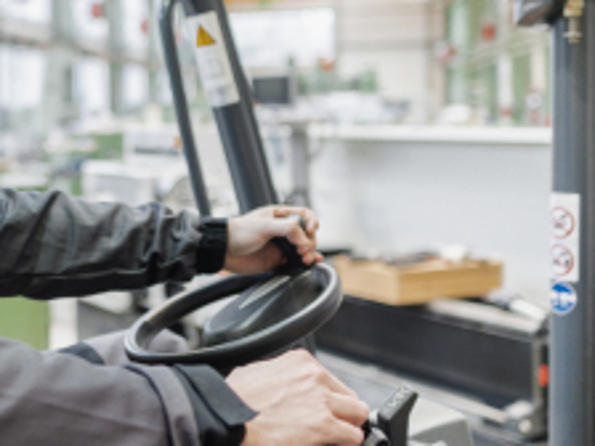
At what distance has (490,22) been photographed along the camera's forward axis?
24121 mm

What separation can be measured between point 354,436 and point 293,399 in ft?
0.27

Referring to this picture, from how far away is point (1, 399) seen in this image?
40.6 inches

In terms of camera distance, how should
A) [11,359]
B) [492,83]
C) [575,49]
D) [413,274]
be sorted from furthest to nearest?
1. [492,83]
2. [413,274]
3. [575,49]
4. [11,359]

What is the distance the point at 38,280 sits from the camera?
6.12 feet

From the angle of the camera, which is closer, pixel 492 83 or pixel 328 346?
pixel 328 346

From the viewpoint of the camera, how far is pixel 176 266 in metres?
1.87

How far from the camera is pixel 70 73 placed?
19.0 m

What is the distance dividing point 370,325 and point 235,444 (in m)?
2.98

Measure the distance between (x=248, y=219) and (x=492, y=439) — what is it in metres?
1.92

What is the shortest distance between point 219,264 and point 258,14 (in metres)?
26.9

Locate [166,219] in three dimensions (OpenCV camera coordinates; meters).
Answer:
(-0.26, -0.01, 1.88)

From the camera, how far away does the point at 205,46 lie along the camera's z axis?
2.33m

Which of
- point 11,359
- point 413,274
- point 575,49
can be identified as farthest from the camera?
point 413,274

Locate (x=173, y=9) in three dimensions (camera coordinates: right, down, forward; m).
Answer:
(-0.31, -0.55, 2.39)

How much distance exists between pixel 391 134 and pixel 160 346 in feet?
11.4

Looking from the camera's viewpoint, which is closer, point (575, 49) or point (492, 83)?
point (575, 49)

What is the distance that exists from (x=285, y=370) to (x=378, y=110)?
37.9 feet

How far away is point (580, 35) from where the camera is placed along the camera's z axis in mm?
2095

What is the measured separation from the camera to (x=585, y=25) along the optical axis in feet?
6.89

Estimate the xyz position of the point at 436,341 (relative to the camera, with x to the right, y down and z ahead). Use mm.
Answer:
(512, 443, 3903)

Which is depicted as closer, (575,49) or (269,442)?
(269,442)

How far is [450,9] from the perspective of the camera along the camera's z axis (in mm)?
32622
